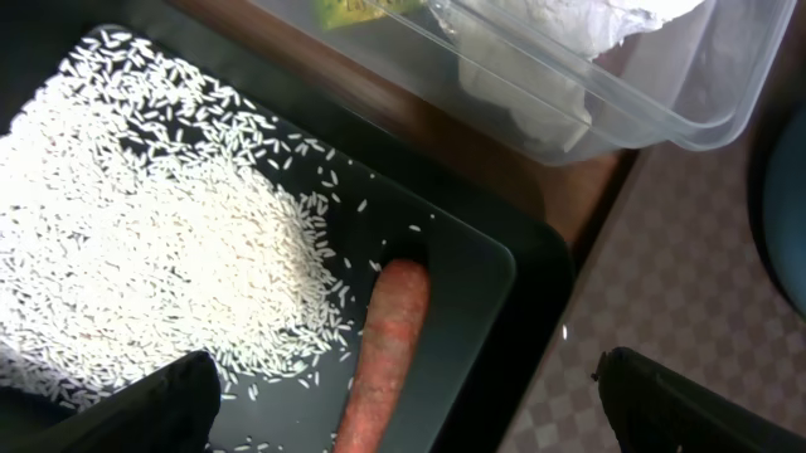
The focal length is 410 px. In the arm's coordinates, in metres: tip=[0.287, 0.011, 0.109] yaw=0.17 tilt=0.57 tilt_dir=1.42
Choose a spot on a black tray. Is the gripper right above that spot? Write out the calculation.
Black tray: at (448, 419)
Spot straight below the gripper: (358, 312)
Offset right in the image ≈ 0.048 m
Offset up in the image ≈ -0.056 m
Image right, in the arm's axes = (cos(yaw), sin(yaw)) = (cos(0.17), sin(0.17)) = (0.986, 0.169)
Image up, in the arm's axes = (-sin(yaw), cos(yaw)) = (-0.169, 0.986)
Move = offset right · image right + offset up · image up = 0.048 · (0.986, 0.169) + (-0.056) · (-0.169, 0.986) = (0.057, -0.047) m
Target = tip + move = (0.287, 0.011) + (0.057, -0.047) = (0.344, -0.036) m
Length of the move = √(0.057² + (-0.047)²) = 0.074 m
Lined up (within 0.02 m)? 0.074 ≥ 0.02, so no
